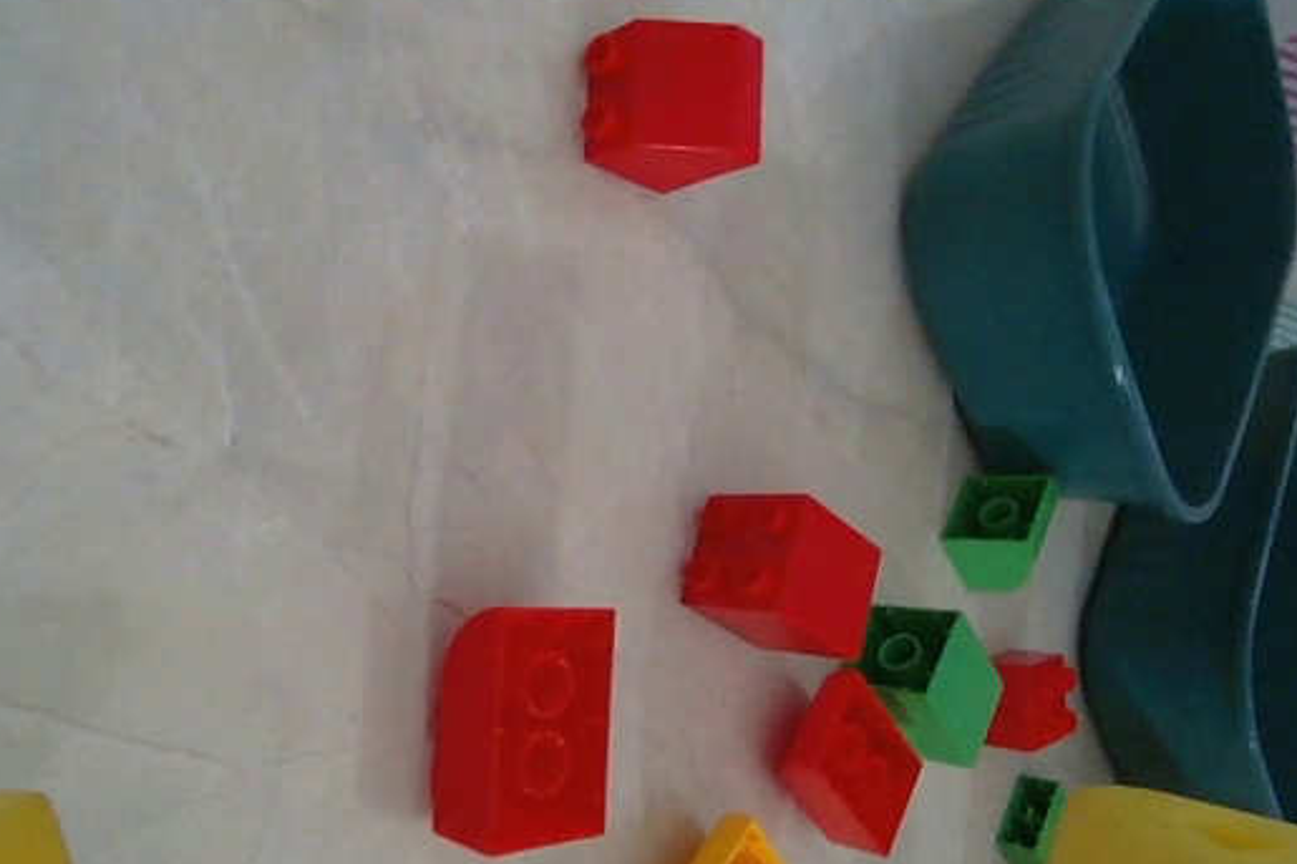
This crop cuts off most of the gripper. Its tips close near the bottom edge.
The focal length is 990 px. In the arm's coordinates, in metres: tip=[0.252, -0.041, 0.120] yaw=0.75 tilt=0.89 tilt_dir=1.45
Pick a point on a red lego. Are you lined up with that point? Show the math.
Red lego: at (673, 86)
Spot straight below the gripper: (136, 712)
Gap right in the image ≈ 0.110 m
Gap up in the image ≈ 0.134 m
Image right, in the arm's axes = (cos(yaw), sin(yaw)) = (cos(0.75), sin(0.75)) = (0.732, 0.682)
Image up, in the arm's axes = (-sin(yaw), cos(yaw)) = (-0.682, 0.732)
Move = gap right × image right + gap up × image up = 0.110 × (0.732, 0.682) + 0.134 × (-0.682, 0.732) = (-0.011, 0.173) m
New position = tip + move = (0.252, -0.041) + (-0.011, 0.173) = (0.241, 0.132) m
Length of the move = √((-0.011)² + 0.173²) = 0.173 m
Lined up (within 0.02 m)? 0.173 ≥ 0.02, so no
